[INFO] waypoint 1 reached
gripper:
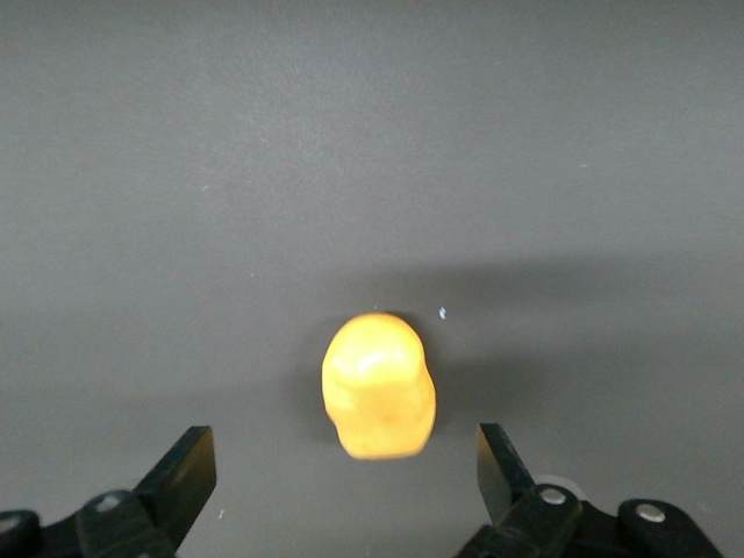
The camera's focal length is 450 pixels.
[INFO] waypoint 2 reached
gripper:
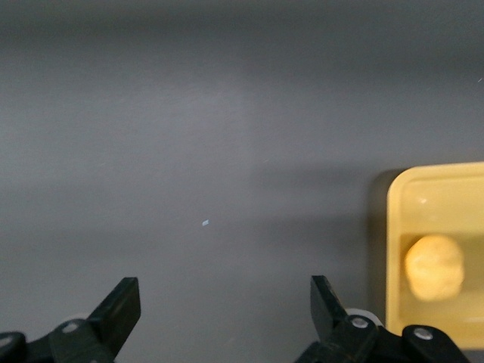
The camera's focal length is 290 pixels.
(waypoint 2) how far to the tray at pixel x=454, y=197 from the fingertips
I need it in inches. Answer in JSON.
{"estimate_in": 13.9}
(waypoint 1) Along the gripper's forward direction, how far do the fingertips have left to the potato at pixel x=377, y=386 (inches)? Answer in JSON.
{"estimate_in": 2.1}
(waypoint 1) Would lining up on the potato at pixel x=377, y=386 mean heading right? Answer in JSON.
{"estimate": true}
